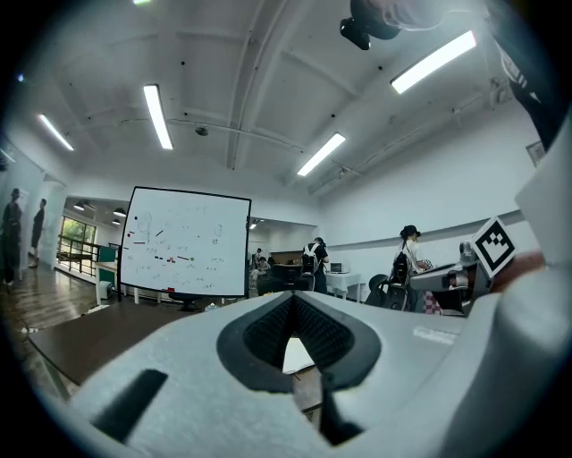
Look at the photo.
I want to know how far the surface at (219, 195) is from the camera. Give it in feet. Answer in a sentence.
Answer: From the look of it, the surface at (219, 195) is 3.7 ft from the camera.
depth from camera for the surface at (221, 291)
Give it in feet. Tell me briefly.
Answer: The surface at (221, 291) is at a depth of 3.2 ft.
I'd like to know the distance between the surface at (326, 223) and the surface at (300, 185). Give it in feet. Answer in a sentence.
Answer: The vector from the surface at (326, 223) to the surface at (300, 185) has a length of 4.6 ft.
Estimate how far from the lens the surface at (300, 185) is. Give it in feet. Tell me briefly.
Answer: The camera depth at the surface at (300, 185) is 13.4 ft.
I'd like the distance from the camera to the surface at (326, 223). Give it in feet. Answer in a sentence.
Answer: Along the camera's viewing axis, the surface at (326, 223) is 12.9 ft out.
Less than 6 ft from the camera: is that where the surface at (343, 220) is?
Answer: no
